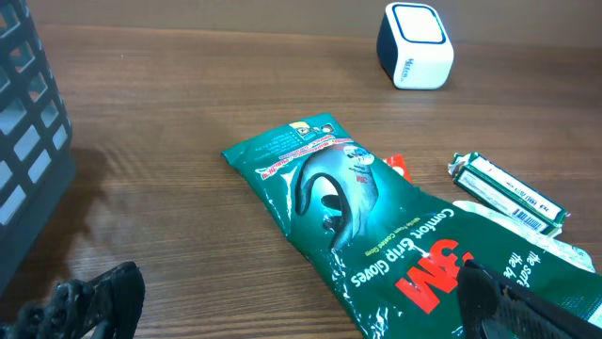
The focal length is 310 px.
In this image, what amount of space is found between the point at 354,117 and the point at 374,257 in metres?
0.220

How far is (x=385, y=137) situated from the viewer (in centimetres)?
37.7

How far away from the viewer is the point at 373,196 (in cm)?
27.4

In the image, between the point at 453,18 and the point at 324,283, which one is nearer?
the point at 324,283

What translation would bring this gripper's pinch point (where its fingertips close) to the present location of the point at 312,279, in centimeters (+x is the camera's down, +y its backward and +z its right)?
(5.1, -14.2, 0.9)

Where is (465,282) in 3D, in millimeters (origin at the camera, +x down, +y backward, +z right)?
(32, -87, 47)

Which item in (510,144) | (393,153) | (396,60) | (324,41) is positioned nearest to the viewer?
(393,153)

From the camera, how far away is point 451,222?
0.796ft

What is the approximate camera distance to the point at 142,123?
0.348 metres

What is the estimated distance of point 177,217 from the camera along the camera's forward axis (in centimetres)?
26.4

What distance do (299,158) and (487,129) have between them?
28.4 cm

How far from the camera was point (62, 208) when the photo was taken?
0.258 metres

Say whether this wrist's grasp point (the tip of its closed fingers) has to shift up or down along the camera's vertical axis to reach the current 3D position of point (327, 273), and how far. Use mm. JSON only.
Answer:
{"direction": "down", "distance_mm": 41}

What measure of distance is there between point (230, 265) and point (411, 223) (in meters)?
0.149

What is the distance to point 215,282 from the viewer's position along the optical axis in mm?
228

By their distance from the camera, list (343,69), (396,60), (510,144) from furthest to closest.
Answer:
(343,69) > (396,60) > (510,144)

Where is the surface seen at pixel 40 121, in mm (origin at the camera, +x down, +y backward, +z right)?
(-36, -221, -192)

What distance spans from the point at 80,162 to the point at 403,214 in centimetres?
31.1

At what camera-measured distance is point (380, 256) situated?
22.7 cm

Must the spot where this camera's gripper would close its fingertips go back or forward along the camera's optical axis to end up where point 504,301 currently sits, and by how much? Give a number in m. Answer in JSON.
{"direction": "back", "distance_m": 0.023}

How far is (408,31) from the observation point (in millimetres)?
446

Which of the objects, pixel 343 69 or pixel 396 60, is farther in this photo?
pixel 343 69

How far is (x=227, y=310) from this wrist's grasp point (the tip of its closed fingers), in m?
0.146

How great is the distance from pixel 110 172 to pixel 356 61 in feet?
1.316

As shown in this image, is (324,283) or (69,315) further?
(324,283)

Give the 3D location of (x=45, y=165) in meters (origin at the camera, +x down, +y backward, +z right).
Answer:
(-0.004, -0.230, -0.196)

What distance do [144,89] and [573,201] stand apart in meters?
0.526
